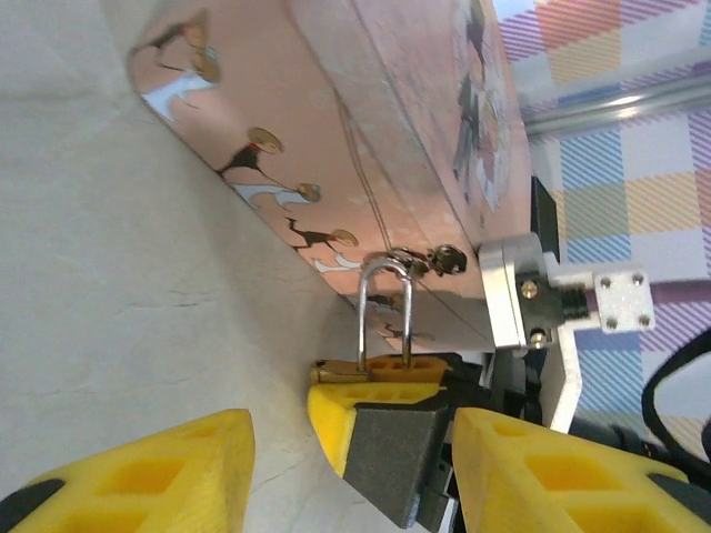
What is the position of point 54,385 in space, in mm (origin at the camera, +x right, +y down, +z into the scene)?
(-83, 33, 121)

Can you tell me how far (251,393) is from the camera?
0.186m

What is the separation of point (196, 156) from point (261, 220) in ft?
0.141

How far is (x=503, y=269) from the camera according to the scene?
0.526ft

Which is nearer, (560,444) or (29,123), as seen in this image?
(560,444)

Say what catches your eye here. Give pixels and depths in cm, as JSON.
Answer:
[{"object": "small hasp", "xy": [428, 261], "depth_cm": 19.3}, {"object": "pink tin", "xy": [367, 111], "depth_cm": 13.2}]

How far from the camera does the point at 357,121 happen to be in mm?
136

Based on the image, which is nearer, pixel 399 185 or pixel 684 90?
pixel 399 185

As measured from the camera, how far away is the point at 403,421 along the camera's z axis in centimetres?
17.2

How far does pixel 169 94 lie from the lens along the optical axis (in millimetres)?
144

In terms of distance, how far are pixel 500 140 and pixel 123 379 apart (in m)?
0.222

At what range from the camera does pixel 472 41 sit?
0.213 metres

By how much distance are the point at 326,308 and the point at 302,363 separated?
0.114 feet

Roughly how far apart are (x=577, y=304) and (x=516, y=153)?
16.9cm

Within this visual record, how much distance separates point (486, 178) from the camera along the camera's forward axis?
21.1 cm

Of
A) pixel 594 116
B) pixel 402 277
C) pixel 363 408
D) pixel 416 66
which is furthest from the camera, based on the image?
pixel 594 116

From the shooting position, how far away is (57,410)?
121mm

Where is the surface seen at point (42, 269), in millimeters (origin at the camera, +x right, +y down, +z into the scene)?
(-85, 0, 120)
